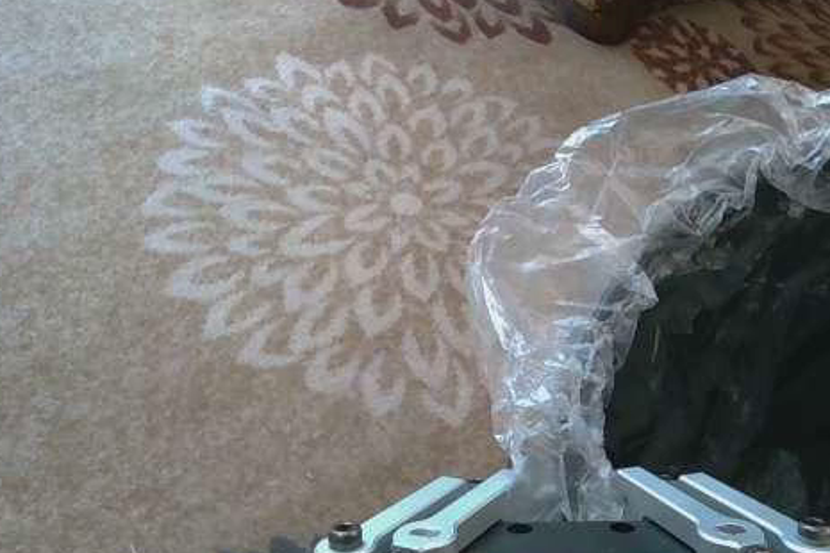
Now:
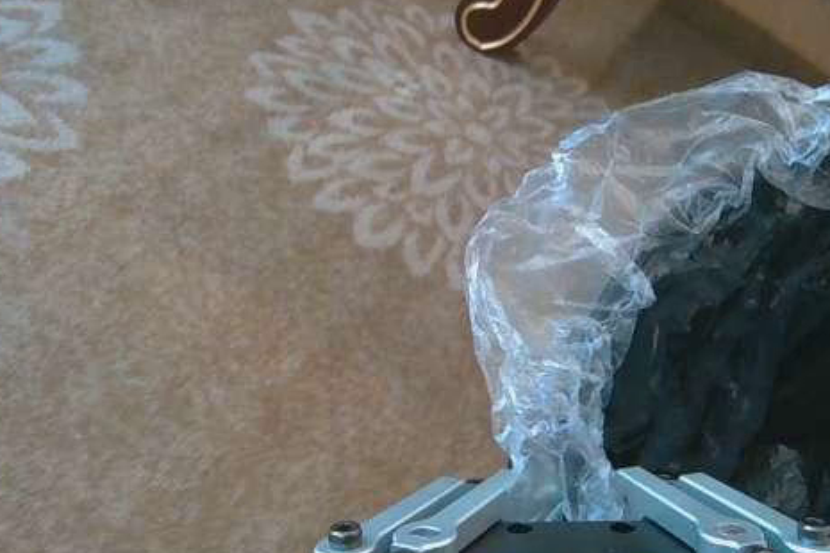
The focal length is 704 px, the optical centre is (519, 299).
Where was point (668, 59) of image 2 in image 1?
out of view
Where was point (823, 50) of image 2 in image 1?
out of view
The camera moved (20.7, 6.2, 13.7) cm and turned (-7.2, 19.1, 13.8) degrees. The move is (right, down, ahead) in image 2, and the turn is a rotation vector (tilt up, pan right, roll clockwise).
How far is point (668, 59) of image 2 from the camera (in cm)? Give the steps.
Same point in image 1: out of view, so can't triangulate
Depth: about 106.6 cm
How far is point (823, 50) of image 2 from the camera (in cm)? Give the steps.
Same point in image 1: out of view, so can't triangulate
Depth: about 139.2 cm
